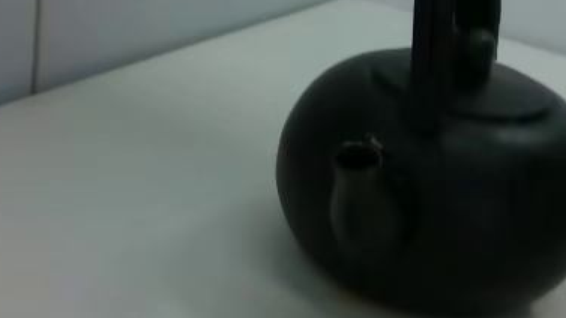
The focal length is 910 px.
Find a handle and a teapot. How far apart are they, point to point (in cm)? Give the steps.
Handle: pixel (449, 29), depth: about 32.4 cm
Teapot: pixel (440, 182), depth: about 32.7 cm
Offset across the image: about 5.4 cm
Depth offset = 32.7 - 32.4 = 0.3 cm
Straight-line distance = sqrt(offset across the image^2 + depth offset^2) = sqrt(5.4^2 + 0.3^2) = 5.4 cm
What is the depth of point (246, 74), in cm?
61.3
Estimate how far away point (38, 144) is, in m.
0.467
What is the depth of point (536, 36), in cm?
78.2
